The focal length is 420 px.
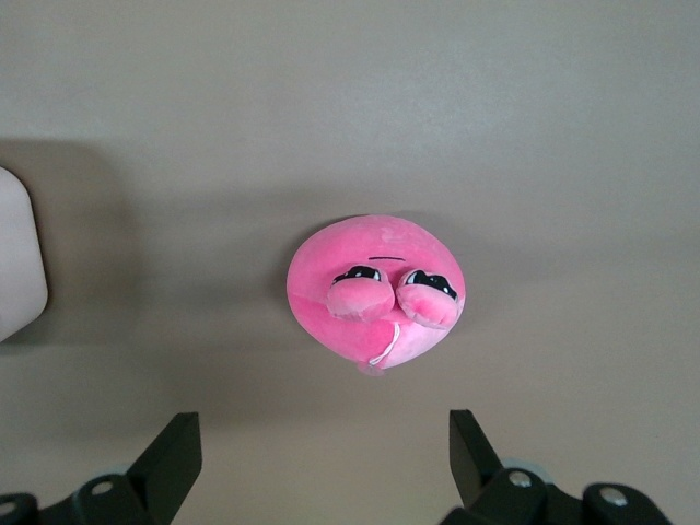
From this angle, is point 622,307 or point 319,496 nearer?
point 622,307

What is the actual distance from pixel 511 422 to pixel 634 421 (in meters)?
0.168

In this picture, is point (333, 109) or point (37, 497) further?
point (37, 497)

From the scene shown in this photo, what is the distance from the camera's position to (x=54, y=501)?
0.602m

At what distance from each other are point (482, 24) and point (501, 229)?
222 millimetres

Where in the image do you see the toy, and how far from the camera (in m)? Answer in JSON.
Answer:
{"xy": [374, 287], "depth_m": 0.328}

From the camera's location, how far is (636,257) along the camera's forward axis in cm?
50.7

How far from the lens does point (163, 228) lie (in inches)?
19.68

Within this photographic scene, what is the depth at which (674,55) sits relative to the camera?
449 mm

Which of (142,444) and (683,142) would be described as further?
(142,444)

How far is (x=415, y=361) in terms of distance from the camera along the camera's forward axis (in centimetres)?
54.6

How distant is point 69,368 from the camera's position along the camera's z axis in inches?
21.54

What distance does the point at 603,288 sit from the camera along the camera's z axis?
51.8 centimetres

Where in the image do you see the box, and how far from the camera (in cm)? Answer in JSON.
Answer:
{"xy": [15, 257], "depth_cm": 44.2}

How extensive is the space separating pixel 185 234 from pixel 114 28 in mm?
228

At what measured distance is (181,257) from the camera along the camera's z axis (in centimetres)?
50.9

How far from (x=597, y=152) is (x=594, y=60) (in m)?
0.097

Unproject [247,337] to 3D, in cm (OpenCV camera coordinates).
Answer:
(-13.3, 9.3, 53.7)

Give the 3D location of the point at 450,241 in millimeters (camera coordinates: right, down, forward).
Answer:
(116, -27, 503)
